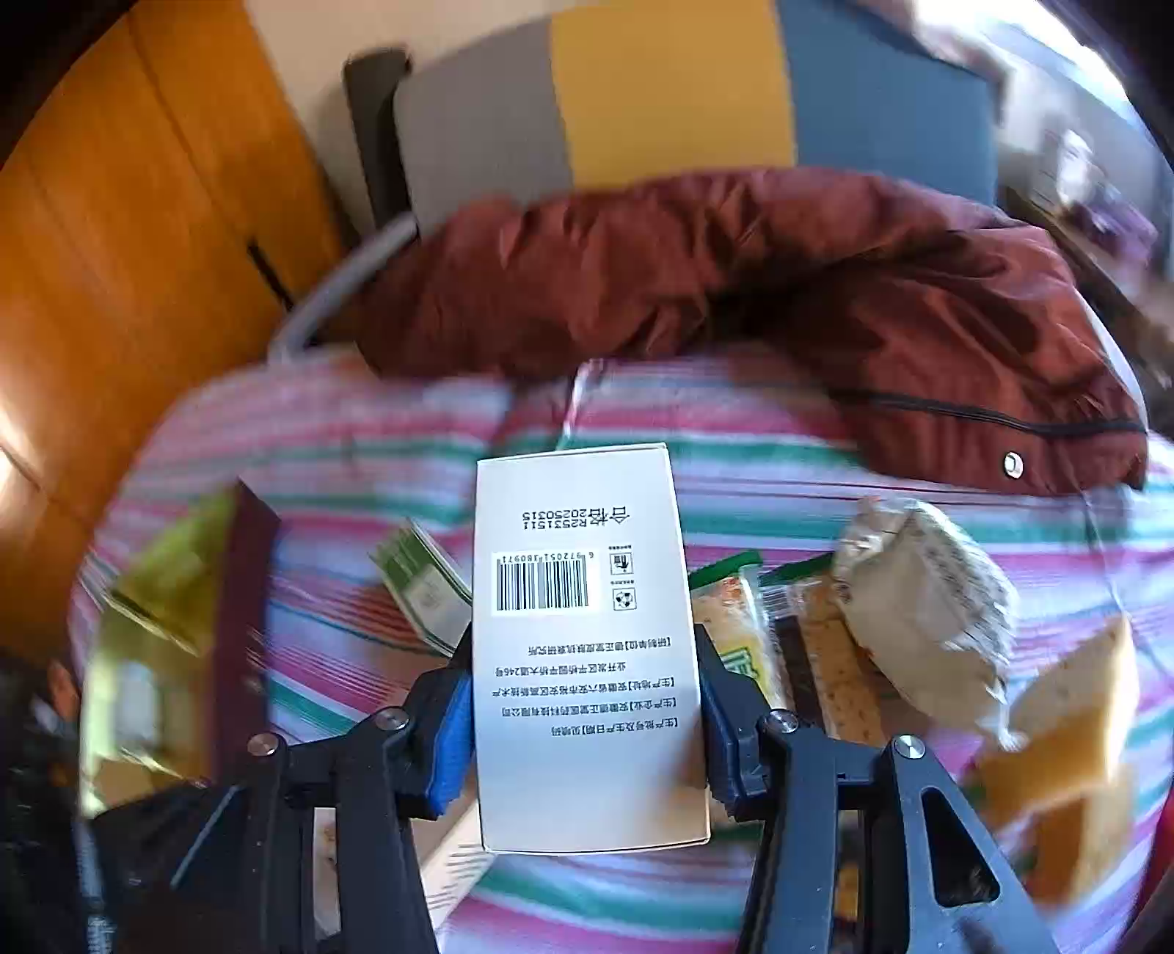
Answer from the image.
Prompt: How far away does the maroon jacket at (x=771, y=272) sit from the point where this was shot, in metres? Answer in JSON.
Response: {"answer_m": 0.227}

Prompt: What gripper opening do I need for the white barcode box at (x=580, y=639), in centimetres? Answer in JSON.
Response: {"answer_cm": 4.9}

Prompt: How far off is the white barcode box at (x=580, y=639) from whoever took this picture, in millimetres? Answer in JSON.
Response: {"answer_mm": 94}

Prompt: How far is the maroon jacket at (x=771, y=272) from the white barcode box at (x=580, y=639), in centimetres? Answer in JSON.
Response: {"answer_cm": 24.5}

